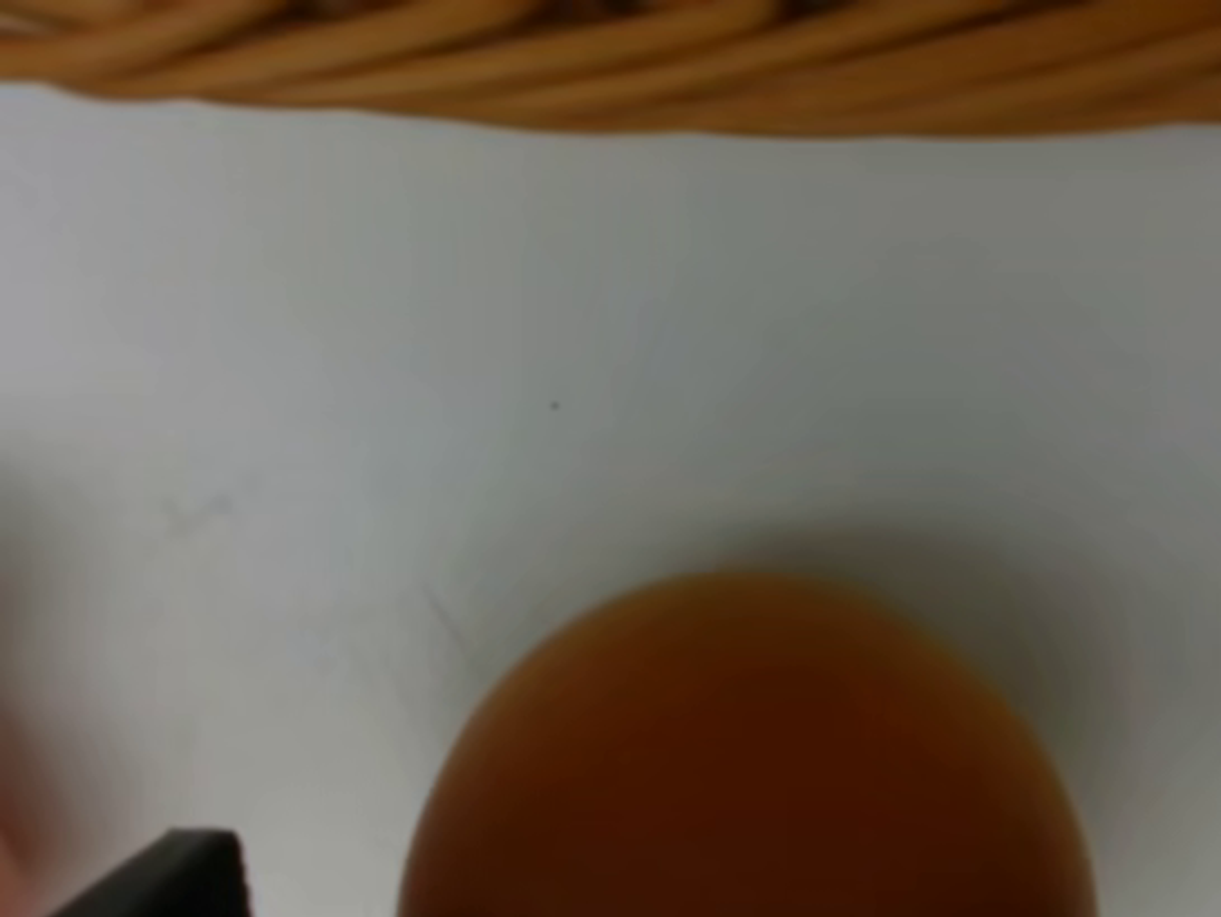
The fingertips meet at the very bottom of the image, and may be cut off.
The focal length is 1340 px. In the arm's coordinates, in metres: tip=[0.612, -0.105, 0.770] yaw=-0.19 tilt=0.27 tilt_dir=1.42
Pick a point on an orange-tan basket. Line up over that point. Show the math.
Orange-tan basket: at (828, 68)
Where the gripper would land: (753, 760)
Offset right in the picture ~ 0.008 m
Offset up in the picture ~ 0.079 m
Picture right, in the arm's axes = (cos(yaw), sin(yaw)) = (cos(-0.19), sin(-0.19)) = (0.982, -0.189)
Picture up, in the arm's axes = (-sin(yaw), cos(yaw)) = (0.189, 0.982)
Move = offset right * picture right + offset up * picture up = 0.008 * (0.982, -0.189) + 0.079 * (0.189, 0.982) = (0.023, 0.076) m
Goal = tip + move = (0.612, -0.105) + (0.023, 0.076) = (0.635, -0.029) m
Distance to move = sqrt(0.023**2 + 0.076**2) = 0.079 m
Lined up to begin with (within 0.02 m)? 0.079 >= 0.02, so no
